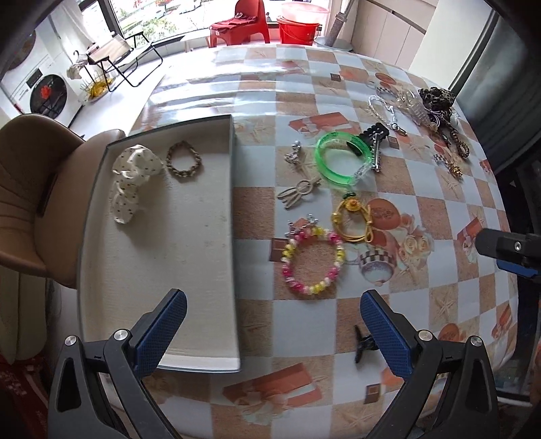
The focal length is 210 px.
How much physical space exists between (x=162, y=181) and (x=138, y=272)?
119 millimetres

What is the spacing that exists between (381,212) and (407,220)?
4.2cm

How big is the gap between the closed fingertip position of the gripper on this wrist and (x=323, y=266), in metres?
0.100

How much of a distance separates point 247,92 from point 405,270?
0.359 m

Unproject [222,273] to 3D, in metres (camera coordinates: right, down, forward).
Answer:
(-0.052, 0.044, 0.209)

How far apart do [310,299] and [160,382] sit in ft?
0.666

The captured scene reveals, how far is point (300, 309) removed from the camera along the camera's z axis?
0.660 ft

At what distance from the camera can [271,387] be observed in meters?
0.173

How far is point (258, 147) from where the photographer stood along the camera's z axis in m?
0.259

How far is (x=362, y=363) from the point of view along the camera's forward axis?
0.590ft

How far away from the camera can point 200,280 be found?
206 mm

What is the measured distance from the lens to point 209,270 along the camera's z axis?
210mm

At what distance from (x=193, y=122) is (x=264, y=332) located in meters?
0.269

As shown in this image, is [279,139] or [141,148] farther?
[279,139]

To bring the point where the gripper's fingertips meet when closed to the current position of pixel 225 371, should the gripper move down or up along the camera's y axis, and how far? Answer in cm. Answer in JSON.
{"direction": "down", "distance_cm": 9.0}

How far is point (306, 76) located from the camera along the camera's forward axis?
0.309 m

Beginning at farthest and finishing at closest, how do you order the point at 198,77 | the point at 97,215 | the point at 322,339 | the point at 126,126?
the point at 126,126, the point at 198,77, the point at 97,215, the point at 322,339

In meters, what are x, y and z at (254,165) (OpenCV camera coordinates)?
(-0.022, -0.081, 0.250)

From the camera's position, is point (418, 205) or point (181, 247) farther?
point (418, 205)

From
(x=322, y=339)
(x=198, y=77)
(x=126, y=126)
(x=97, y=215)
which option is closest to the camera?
(x=322, y=339)

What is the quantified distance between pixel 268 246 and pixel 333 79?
341 mm

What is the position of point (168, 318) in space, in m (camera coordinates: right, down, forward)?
(-0.050, 0.042, 0.084)

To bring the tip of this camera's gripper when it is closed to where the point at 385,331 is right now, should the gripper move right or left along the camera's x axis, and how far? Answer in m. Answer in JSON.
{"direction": "right", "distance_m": 0.051}

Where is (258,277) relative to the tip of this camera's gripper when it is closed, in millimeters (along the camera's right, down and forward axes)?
(-15, 13, 81)

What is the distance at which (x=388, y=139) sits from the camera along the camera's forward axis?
0.269m

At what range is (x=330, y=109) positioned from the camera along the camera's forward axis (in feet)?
0.931

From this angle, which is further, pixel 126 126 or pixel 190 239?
pixel 126 126
